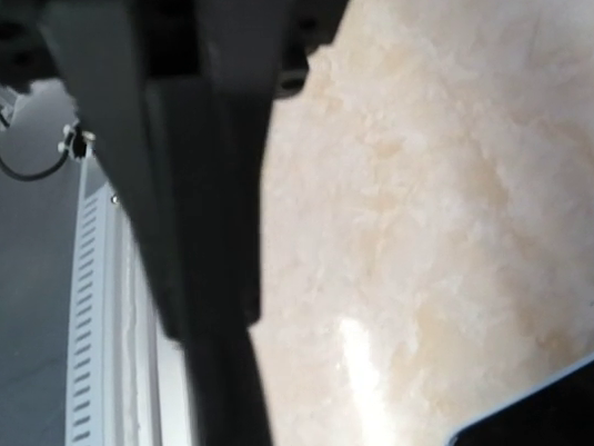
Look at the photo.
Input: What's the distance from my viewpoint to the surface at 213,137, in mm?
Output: About 93mm.
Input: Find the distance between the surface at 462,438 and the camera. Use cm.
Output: About 21.9cm.
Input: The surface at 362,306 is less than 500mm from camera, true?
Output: Yes.
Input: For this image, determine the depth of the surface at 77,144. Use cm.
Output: About 54.7cm.
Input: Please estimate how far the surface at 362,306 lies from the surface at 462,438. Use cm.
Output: About 9.0cm.
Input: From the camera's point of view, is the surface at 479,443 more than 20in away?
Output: No.
